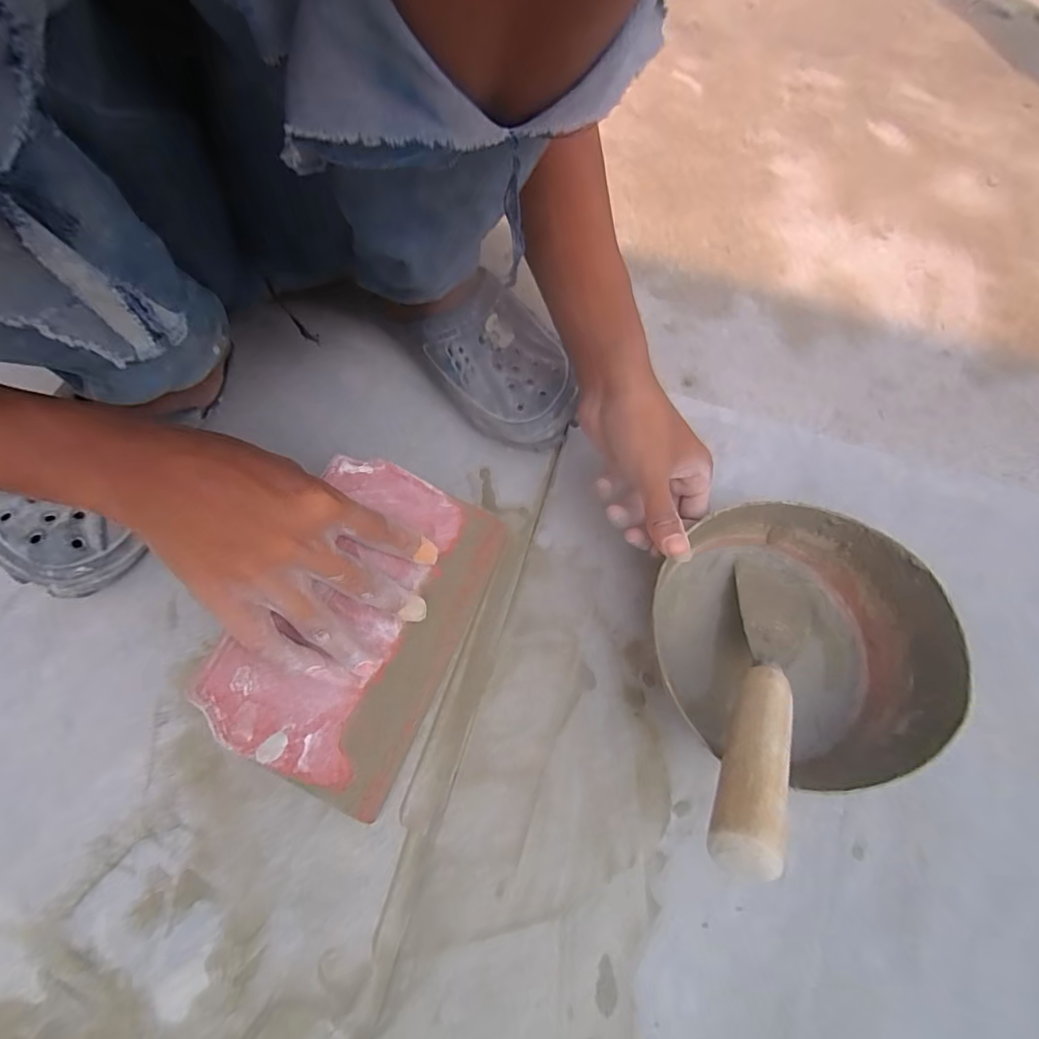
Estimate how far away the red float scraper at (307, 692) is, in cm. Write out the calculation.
Endpoints: (420, 478), (273, 772)
True span ≈ 20.7 cm
Span in the image = √((420 − 273)² + (772 − 478)²) = 329 px
Focal length ≈ 530 px
Depth = focal length × true span ÷ span in the image = 530 × 20.7 ÷ 329 = 33.3 cm
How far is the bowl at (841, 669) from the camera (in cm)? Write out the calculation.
Endpoints: (655, 647), (967, 647)
True span ≈ 21.9 cm
Span in the image = 967 − 655 = 312 px
Depth = focal length × true span ÷ span in the image = 530 × 21.9 ÷ 312 = 37.2 cm
